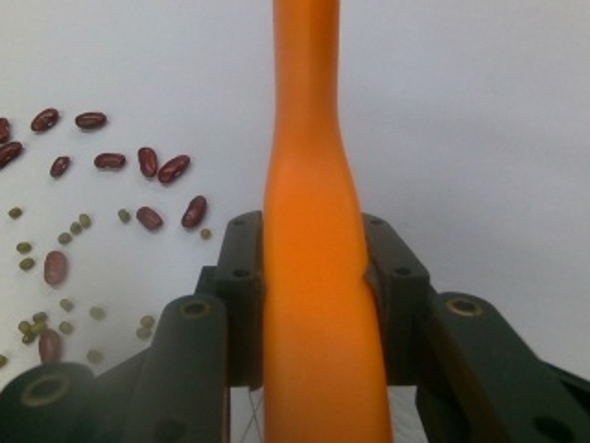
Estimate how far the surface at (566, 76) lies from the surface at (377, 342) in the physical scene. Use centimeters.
18.6 cm.
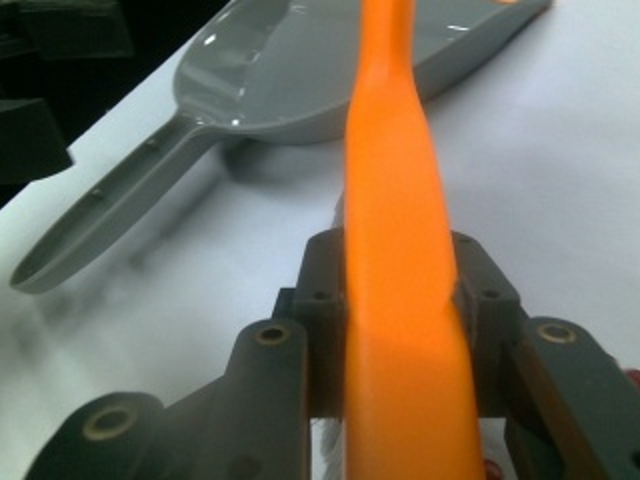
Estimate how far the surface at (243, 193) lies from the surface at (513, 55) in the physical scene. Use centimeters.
13.9 cm.
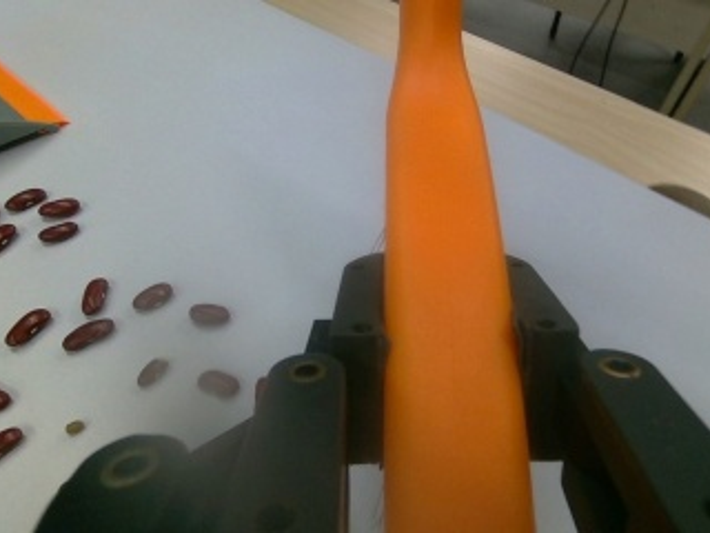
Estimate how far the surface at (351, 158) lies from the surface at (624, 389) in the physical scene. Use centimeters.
19.9 cm.
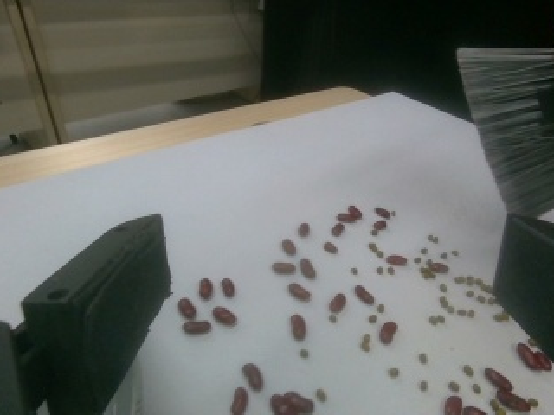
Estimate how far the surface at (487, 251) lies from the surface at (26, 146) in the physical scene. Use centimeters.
188.2 cm.
